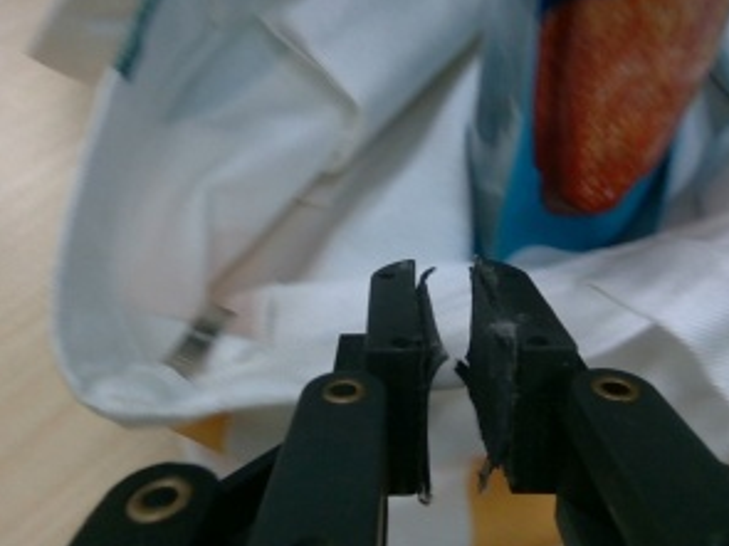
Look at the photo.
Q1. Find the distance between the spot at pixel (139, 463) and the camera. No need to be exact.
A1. 7 in, roughly.

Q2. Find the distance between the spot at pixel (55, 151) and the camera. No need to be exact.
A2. 10 in, roughly.

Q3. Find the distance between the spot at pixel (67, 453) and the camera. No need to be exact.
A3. 7 in, roughly.

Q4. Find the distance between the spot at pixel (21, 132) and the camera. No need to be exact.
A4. 11 in, roughly.

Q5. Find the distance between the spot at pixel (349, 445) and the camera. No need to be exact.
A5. 2 in, roughly.

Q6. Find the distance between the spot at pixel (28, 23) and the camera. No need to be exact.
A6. 13 in, roughly.

